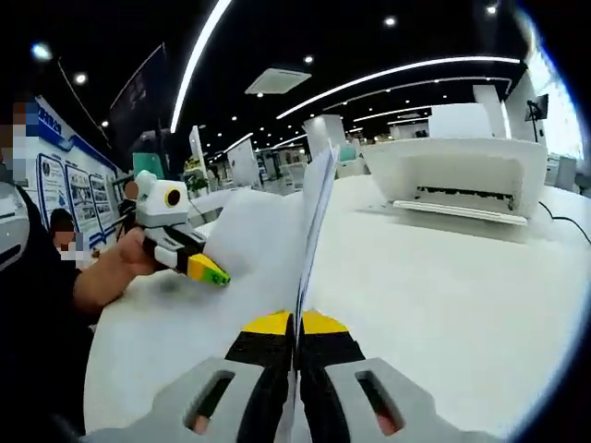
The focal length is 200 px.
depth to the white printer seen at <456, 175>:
28.2 cm
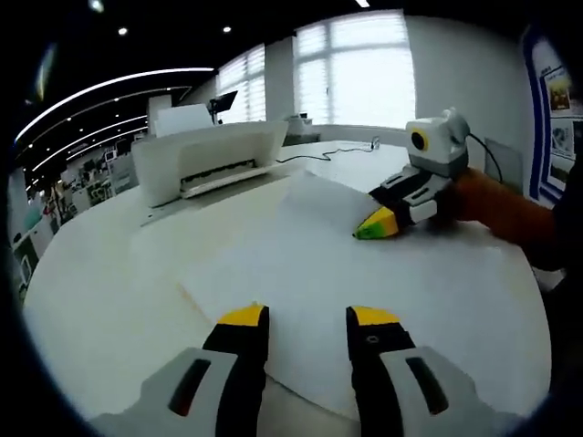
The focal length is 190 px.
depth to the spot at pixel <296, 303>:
12.6 cm
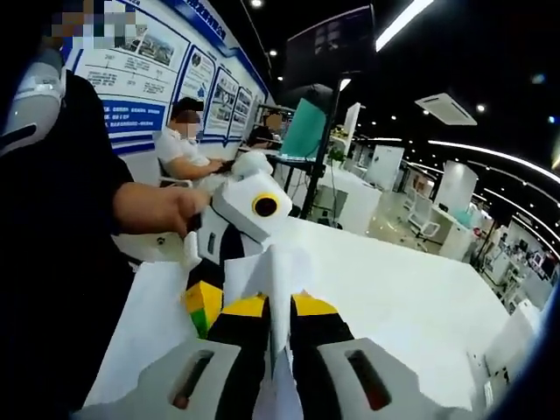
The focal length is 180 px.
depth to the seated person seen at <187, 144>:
112.8 cm
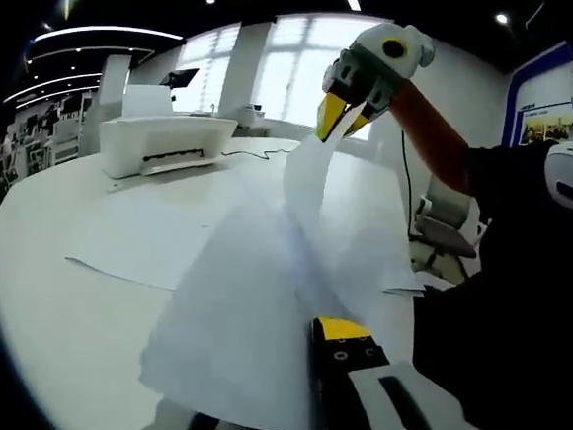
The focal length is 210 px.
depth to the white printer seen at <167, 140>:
48.9 cm
